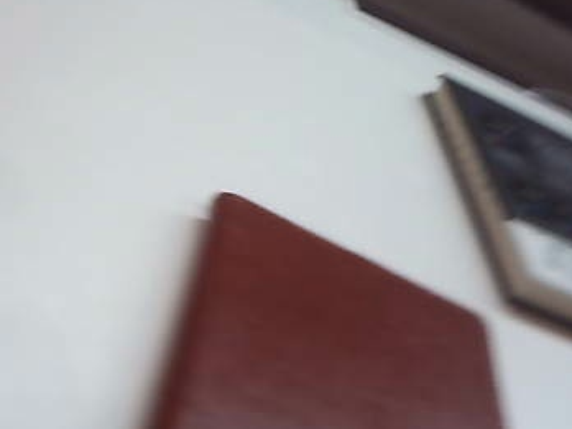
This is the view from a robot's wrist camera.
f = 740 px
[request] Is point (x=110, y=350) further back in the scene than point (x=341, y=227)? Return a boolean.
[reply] false
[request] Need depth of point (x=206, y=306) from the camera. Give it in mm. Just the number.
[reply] 281
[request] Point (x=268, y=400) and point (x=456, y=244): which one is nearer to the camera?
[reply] point (x=268, y=400)
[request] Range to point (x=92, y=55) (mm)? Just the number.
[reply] 415
